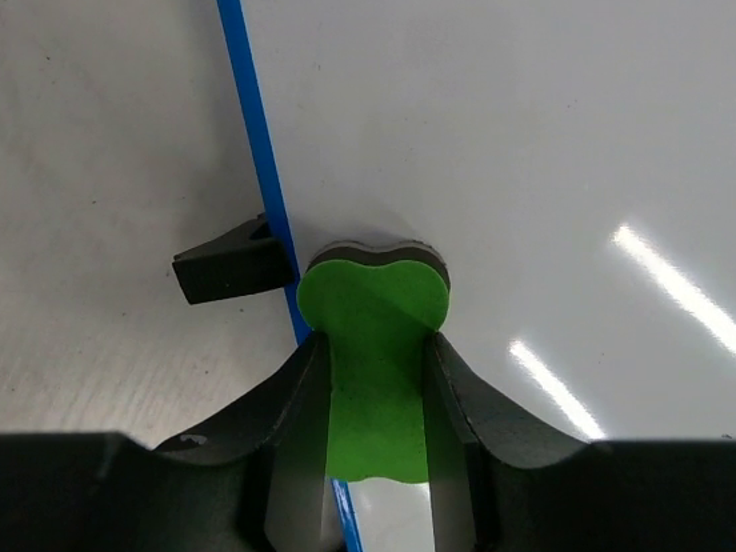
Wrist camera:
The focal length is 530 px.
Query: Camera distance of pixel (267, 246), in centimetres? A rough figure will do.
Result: 13 centimetres
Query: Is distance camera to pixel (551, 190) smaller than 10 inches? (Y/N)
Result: Y
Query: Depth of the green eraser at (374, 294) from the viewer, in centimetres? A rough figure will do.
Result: 13 centimetres
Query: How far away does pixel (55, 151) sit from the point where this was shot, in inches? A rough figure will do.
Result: 5 inches
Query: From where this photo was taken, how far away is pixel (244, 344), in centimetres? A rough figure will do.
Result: 17 centimetres
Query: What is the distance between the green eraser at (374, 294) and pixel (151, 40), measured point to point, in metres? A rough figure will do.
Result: 0.09 metres
